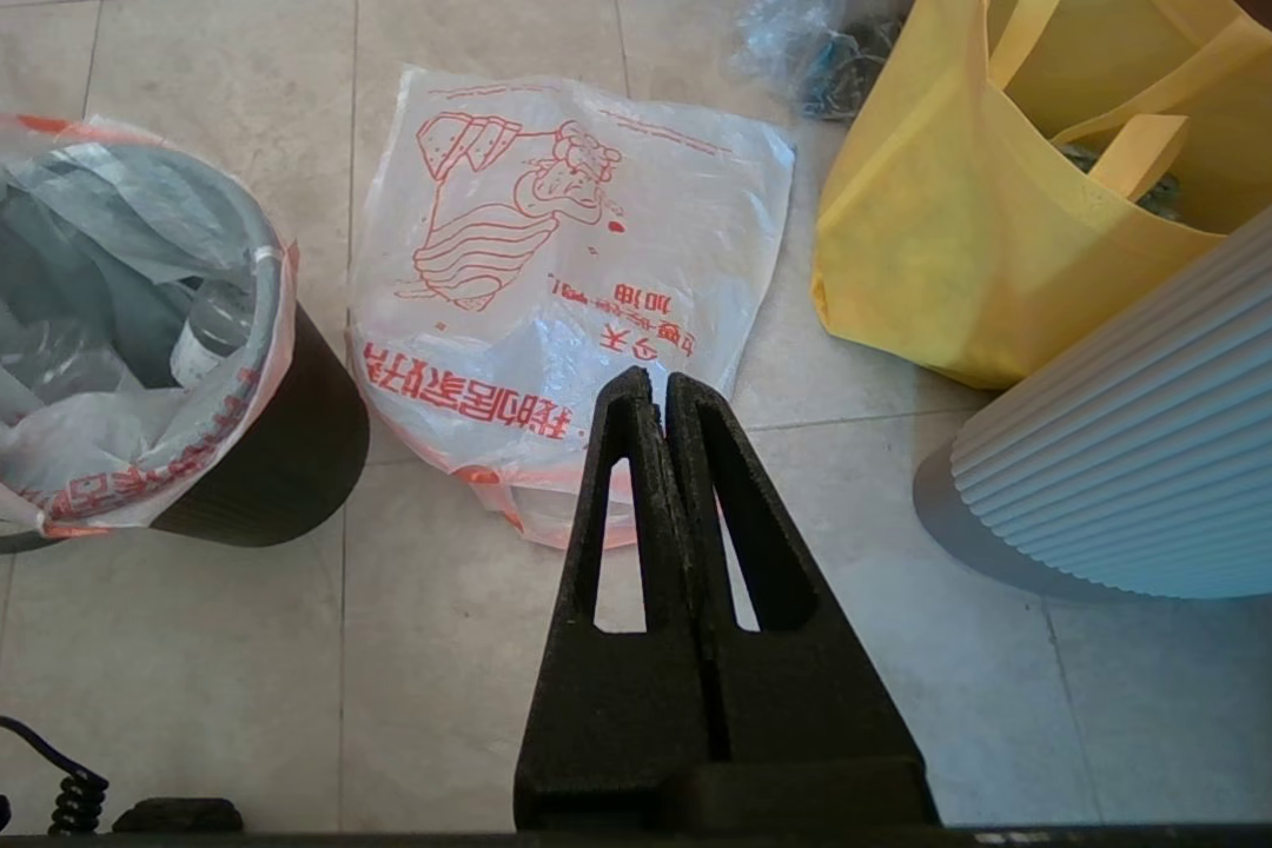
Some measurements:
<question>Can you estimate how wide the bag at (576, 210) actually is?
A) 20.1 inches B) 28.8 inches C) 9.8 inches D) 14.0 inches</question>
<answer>D</answer>
